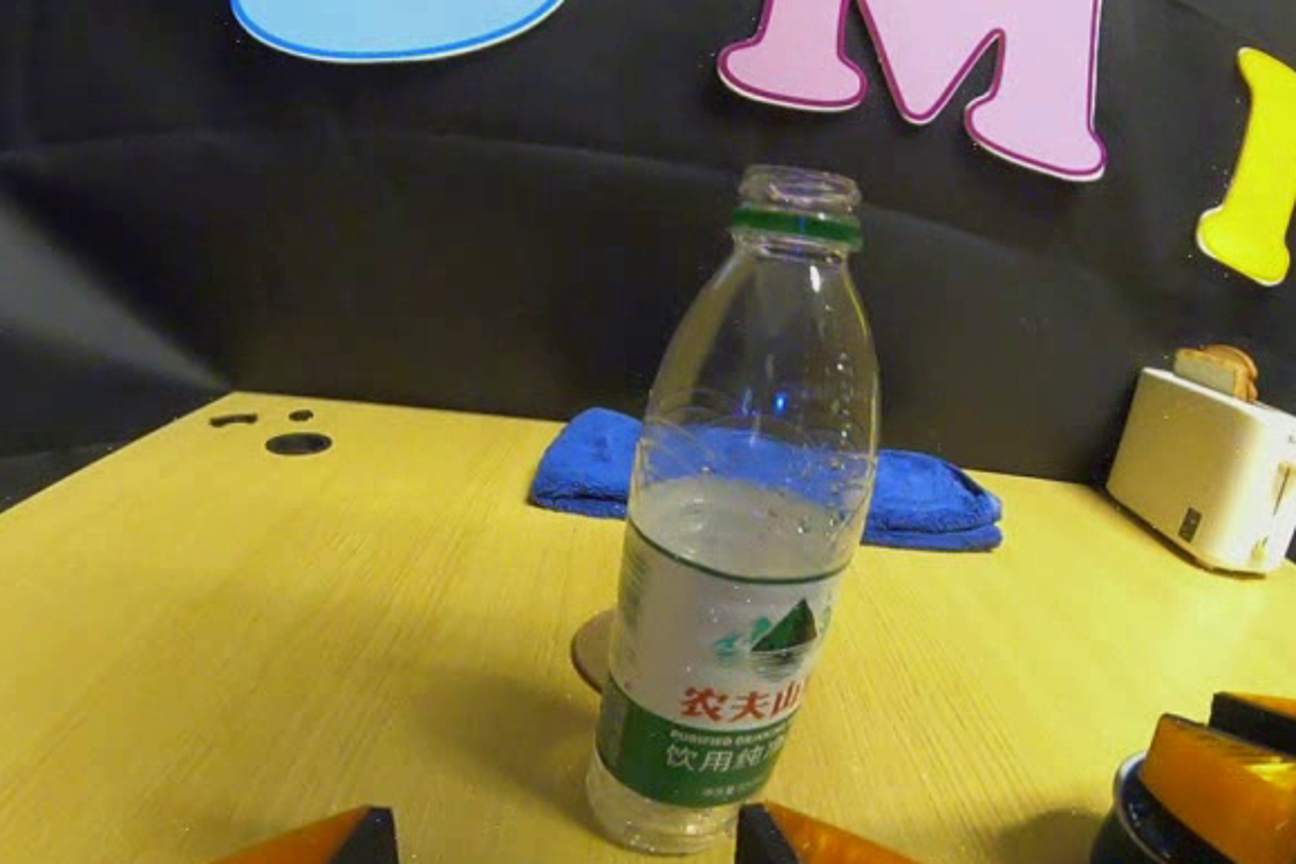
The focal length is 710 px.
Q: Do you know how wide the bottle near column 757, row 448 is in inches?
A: about 2.2in
